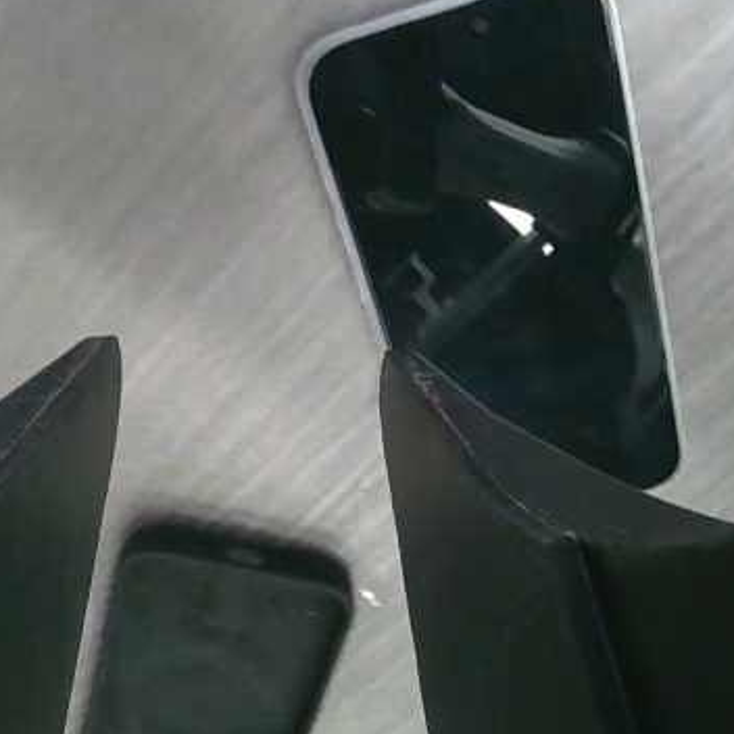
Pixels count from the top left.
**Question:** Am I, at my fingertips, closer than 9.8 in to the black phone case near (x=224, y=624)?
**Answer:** Yes

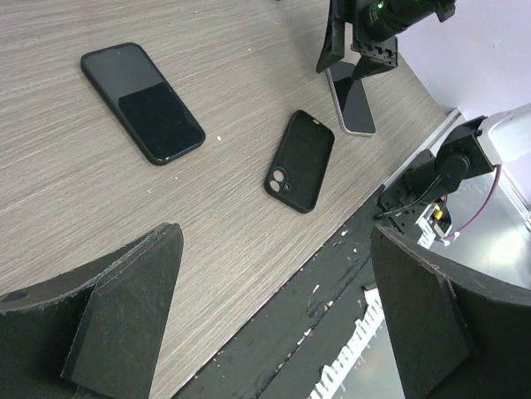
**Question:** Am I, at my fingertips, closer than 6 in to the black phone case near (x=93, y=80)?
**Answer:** No

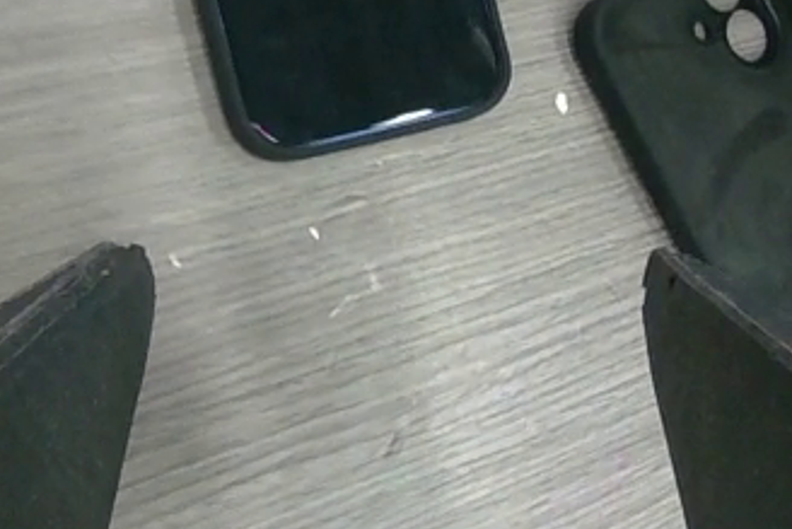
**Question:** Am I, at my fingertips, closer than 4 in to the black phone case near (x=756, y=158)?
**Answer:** No

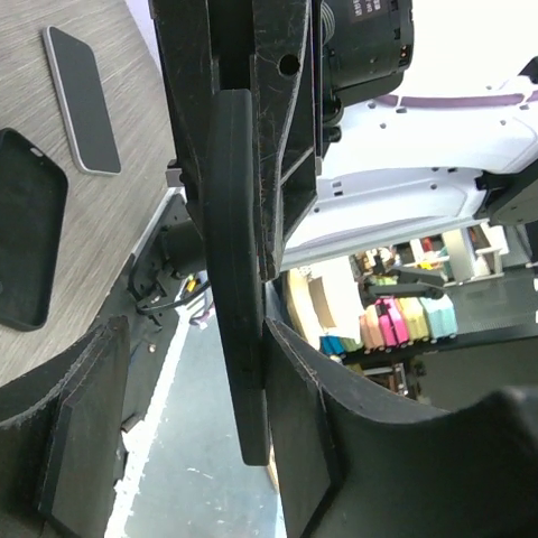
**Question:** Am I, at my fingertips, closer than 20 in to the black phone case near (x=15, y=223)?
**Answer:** Yes

